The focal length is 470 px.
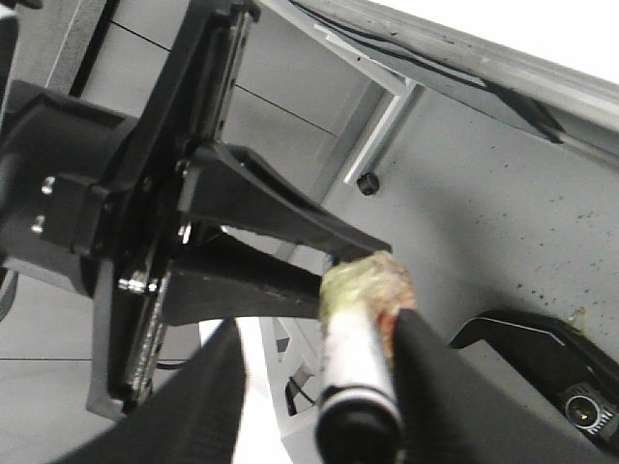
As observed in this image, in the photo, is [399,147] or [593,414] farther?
[399,147]

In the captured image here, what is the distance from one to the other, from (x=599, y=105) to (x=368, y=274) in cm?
14.5

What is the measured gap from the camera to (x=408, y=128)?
4.292ft

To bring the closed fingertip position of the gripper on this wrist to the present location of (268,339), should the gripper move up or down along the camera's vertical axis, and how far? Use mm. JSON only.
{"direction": "down", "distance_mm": 97}

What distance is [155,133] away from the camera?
0.15m

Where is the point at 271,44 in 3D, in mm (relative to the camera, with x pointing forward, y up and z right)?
(1056, 393, -94)

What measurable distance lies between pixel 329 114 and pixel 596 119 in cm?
109.0

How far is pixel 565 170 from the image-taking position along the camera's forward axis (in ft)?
3.27

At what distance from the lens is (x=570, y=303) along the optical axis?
37.08 inches

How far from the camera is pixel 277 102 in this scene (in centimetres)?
116.2

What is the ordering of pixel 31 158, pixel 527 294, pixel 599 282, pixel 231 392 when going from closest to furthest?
pixel 231 392
pixel 31 158
pixel 599 282
pixel 527 294

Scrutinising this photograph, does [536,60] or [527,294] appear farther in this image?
[527,294]

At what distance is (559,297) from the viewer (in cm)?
95.7

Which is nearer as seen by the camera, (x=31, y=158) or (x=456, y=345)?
(x=31, y=158)

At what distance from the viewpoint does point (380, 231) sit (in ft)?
4.28

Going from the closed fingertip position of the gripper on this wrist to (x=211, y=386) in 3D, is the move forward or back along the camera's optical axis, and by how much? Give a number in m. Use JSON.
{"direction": "back", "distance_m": 0.034}

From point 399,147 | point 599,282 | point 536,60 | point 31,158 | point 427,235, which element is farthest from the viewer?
point 399,147

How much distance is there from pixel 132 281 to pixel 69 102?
0.07 metres

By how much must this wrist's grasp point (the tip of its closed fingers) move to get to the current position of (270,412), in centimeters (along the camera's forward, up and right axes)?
(39.9, -17.5, -4.7)

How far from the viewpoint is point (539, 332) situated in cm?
87.7

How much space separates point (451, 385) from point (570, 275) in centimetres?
100.2

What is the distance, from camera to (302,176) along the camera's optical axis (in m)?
1.36

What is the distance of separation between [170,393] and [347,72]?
1.20 metres

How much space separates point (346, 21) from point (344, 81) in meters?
0.91

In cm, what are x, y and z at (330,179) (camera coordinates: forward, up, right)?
(142.6, 12.9, 5.1)

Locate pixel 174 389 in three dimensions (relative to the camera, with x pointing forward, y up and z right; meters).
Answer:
(0.081, -0.028, -0.024)

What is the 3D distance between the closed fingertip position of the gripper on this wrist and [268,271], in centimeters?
5.3
